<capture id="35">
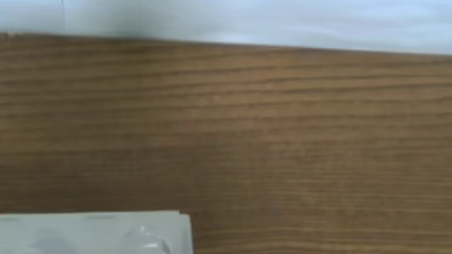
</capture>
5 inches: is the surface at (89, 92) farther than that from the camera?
Yes.
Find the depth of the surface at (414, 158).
12.0 inches.
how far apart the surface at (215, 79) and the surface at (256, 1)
2.1 inches.
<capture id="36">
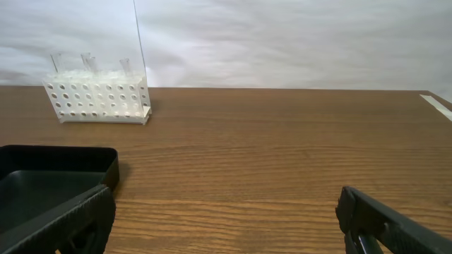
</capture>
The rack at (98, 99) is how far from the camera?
17.4 inches.
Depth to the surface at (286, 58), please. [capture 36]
23.1 inches.
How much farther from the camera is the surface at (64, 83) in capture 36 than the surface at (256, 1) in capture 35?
5.6 inches.
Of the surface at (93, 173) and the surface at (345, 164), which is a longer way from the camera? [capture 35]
The surface at (345, 164).
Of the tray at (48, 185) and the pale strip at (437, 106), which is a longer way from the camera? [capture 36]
The pale strip.
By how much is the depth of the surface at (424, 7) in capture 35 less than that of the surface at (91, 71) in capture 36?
5.8 inches.
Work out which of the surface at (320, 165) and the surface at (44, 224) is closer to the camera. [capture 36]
The surface at (44, 224).
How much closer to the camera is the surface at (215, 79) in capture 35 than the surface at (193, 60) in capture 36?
11.7 inches.
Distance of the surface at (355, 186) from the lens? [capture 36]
13.1 inches.
